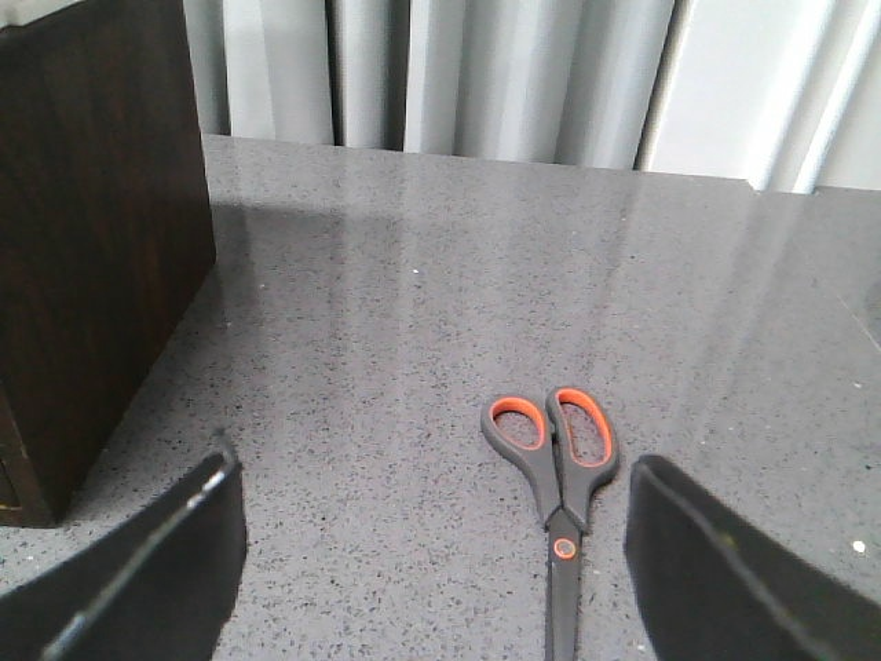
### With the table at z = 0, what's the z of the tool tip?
The drop is 7.5 in.

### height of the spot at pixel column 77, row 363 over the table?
It's 2.5 in up.

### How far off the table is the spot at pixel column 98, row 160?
It's 5.6 in up.

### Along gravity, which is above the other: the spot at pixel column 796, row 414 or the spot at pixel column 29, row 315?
The spot at pixel column 29, row 315 is higher.

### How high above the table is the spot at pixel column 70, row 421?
Its height is 1.6 in.

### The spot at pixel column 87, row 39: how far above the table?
Its height is 7.7 in.

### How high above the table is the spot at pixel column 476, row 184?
It's 0.0 in up.

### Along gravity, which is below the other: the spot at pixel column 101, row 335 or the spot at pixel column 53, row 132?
It's the spot at pixel column 101, row 335.

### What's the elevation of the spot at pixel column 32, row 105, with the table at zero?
Its height is 7.2 in.

